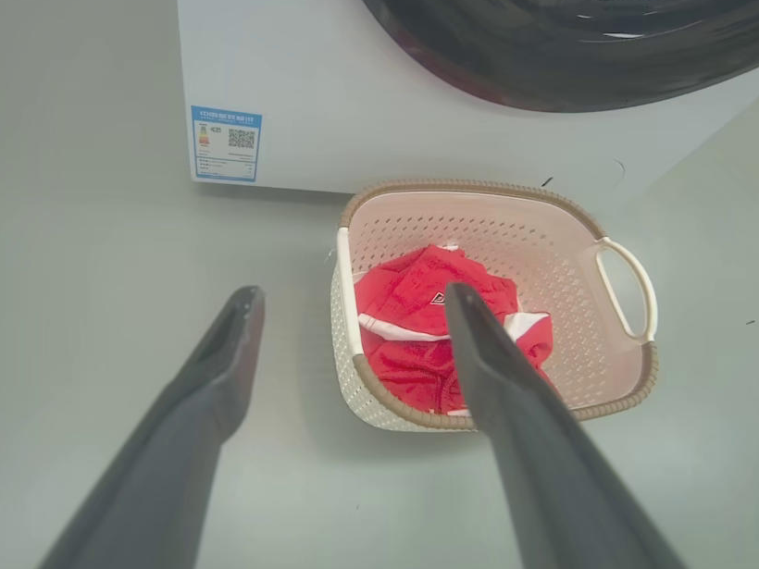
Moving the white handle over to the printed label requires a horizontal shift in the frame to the left.
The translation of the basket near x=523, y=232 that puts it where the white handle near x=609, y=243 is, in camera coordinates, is 69 mm right, 16 mm down and 57 mm back.
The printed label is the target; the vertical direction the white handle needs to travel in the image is up.
